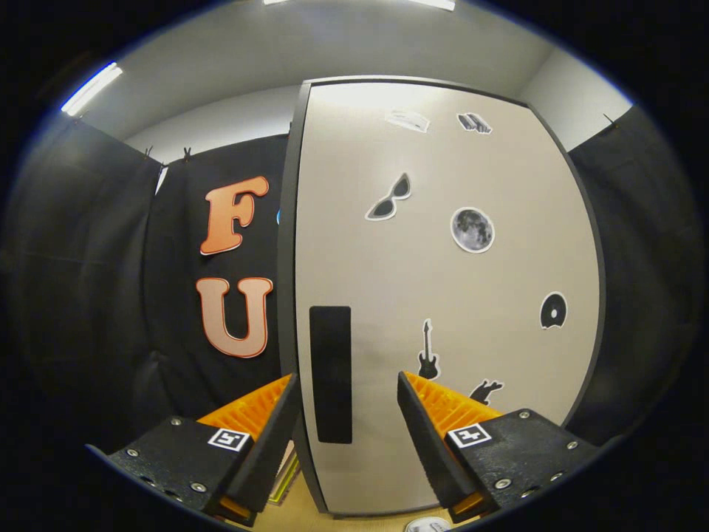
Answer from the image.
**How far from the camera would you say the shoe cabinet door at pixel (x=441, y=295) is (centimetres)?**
20.3cm

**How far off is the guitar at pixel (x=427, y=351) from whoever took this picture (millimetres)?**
196mm

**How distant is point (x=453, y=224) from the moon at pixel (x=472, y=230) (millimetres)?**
20mm

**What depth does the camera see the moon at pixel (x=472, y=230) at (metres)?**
0.210m

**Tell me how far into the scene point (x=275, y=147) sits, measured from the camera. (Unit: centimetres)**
75.2cm

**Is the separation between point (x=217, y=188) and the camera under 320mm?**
no

